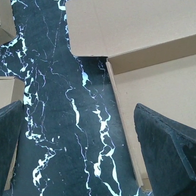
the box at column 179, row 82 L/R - right
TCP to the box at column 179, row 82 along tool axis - 12.6 centimeters
